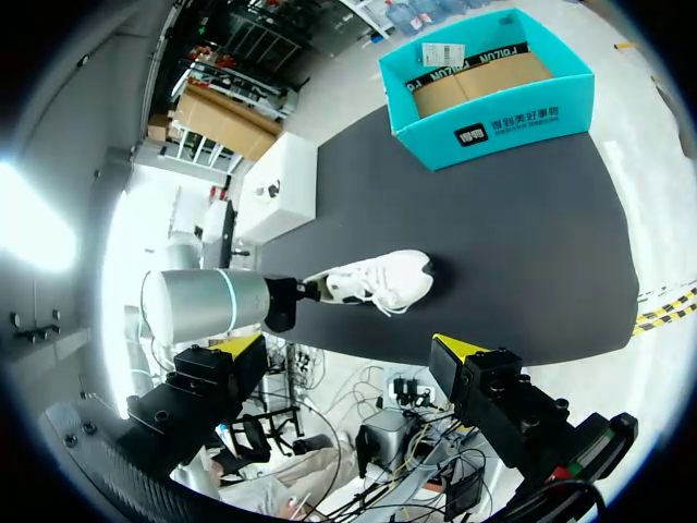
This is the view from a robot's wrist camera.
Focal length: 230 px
From where the picture was taken, the shoe seen at (376, 281) is about 0.42m away.
From where the picture was taken, pixel (237, 199) is about 3.99m away.
From where the picture was taken, pixel (382, 132) is about 0.58m away.
From where the picture was taken, pixel (353, 397) is about 1.45m away.
From where the picture was taken, pixel (170, 230) is about 3.18m away.
